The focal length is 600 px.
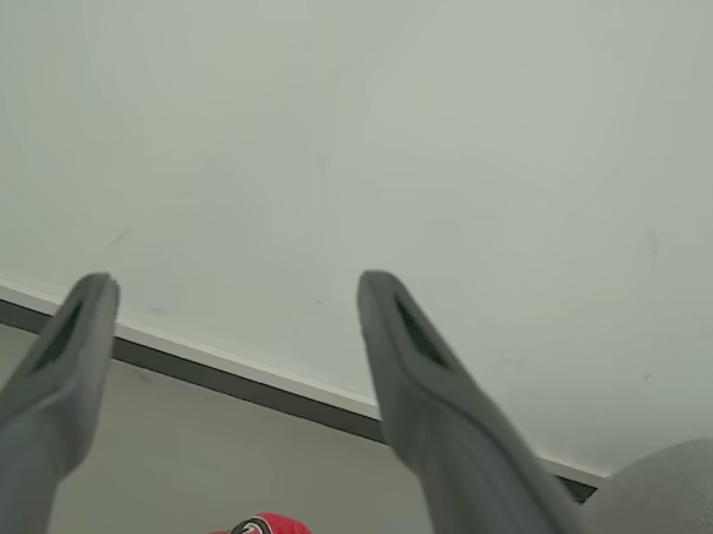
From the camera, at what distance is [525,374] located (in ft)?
3.023

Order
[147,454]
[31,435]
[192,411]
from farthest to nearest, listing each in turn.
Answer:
[192,411], [147,454], [31,435]

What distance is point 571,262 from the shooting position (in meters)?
0.835

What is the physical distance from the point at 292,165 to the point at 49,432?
65.8 cm

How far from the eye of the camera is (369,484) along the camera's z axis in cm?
86.5

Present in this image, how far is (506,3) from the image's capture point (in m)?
0.663

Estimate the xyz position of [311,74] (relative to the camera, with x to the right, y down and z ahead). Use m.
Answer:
(-0.049, -0.216, 0.666)

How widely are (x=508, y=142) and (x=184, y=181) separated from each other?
0.385 meters

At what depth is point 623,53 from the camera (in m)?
0.709

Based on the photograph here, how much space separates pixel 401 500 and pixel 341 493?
0.310 feet

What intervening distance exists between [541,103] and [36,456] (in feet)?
2.396

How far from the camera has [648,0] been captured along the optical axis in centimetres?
68.5

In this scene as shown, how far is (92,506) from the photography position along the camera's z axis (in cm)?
61.7

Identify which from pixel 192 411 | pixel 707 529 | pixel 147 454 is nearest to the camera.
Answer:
pixel 707 529

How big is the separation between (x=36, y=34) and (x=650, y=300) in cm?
84.2

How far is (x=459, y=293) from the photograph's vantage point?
2.745 ft

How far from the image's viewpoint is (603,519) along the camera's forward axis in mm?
724

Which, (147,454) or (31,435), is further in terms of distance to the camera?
(147,454)

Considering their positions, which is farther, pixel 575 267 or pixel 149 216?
pixel 575 267

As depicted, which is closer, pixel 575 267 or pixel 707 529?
pixel 707 529

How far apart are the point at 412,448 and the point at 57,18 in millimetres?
671

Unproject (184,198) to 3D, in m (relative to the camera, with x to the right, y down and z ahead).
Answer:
(-0.211, -0.085, 0.713)

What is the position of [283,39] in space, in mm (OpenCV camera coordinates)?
(-78, -250, 642)
